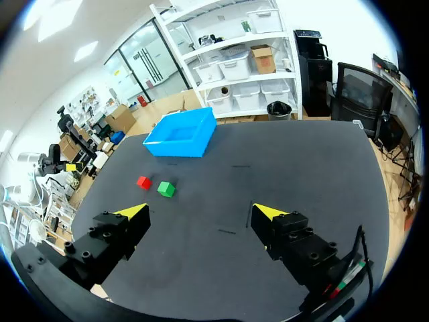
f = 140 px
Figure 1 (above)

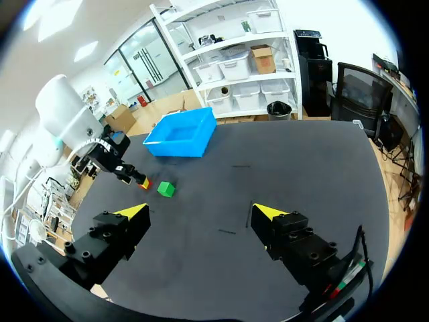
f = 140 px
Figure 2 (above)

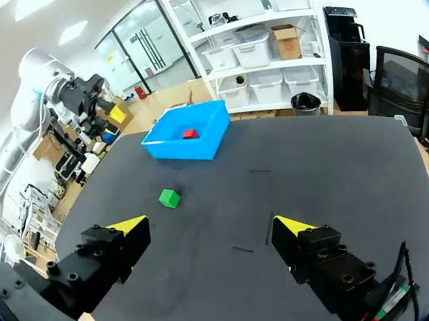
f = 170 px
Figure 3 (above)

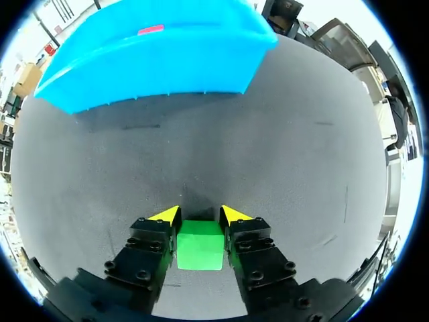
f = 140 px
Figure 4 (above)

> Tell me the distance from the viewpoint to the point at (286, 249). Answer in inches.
about 4in
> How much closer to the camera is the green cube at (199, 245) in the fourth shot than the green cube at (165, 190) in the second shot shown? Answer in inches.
11in
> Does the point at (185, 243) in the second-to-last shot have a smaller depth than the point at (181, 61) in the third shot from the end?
yep
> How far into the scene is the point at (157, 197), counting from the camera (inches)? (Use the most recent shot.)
about 4in
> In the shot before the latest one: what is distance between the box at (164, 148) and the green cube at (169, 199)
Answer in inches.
about 6in
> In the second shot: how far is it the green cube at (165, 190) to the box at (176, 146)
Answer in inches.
about 5in
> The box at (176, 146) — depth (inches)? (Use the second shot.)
about 16in
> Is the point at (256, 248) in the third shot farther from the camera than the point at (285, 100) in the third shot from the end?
nope
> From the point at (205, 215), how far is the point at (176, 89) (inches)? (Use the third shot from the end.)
about 152in
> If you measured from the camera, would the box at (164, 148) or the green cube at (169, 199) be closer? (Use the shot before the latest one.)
the green cube
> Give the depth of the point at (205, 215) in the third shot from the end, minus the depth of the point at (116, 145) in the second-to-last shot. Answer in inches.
-19in
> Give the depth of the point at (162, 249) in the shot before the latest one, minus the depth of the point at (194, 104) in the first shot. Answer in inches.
-82in
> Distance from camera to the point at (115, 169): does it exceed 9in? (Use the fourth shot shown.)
nope
